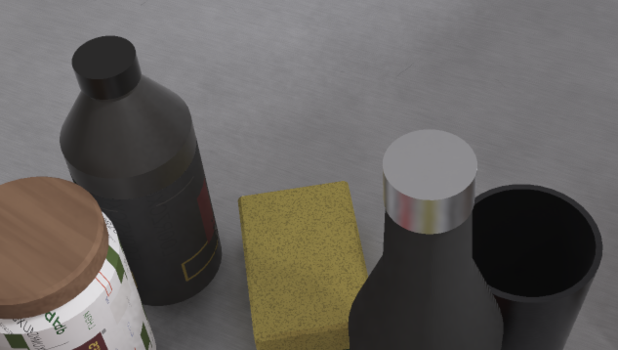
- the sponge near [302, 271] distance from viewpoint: 21.3 in
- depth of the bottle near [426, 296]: 13.6 in
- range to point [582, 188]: 23.7 in
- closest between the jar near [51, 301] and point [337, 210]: the jar near [51, 301]
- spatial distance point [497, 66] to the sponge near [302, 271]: 8.9 in
